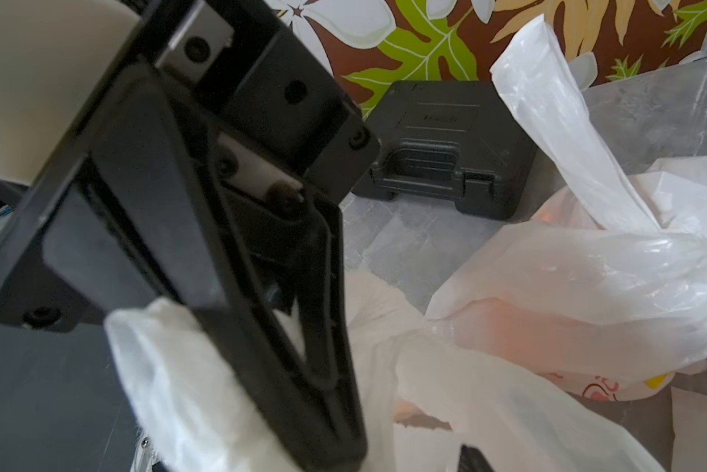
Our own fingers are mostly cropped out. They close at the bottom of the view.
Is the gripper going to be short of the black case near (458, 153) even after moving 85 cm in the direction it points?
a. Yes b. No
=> b.
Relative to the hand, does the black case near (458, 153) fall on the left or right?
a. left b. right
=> b.
